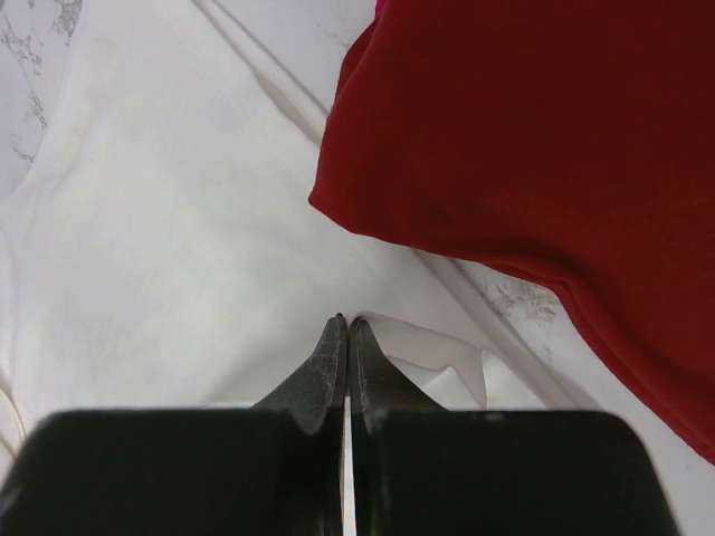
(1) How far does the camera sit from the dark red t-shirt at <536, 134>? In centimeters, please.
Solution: ~13.3 centimeters
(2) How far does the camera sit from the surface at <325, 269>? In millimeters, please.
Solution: ~210 millimeters
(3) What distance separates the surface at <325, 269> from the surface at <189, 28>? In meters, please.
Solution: ~0.139 meters
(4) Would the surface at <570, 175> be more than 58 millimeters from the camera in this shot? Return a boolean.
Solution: True
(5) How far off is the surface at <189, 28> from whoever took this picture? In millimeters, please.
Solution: ~217 millimeters
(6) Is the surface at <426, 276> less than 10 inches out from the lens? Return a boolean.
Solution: True
